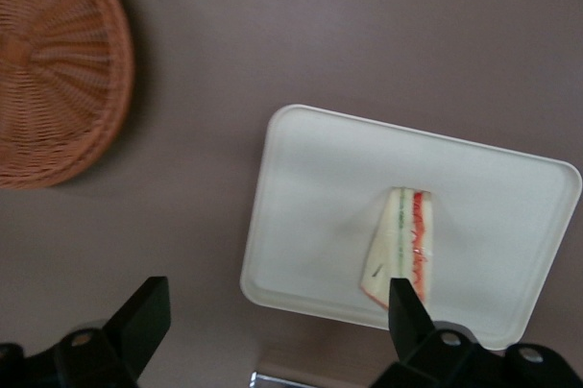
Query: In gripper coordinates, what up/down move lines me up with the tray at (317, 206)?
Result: In the gripper's frame, the vertical correction needed to align with the tray at (317, 206) is 5.0 cm down.
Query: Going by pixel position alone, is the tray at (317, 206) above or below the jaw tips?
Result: The tray at (317, 206) appears above the jaw tips in the image.
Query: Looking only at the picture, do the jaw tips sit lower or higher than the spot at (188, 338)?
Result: In the picture, the jaw tips appear higher than the spot at (188, 338).
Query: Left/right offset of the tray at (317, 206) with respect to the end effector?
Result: Measured sideways from the fingers, the position of the tray at (317, 206) is 2.3 cm to the right.
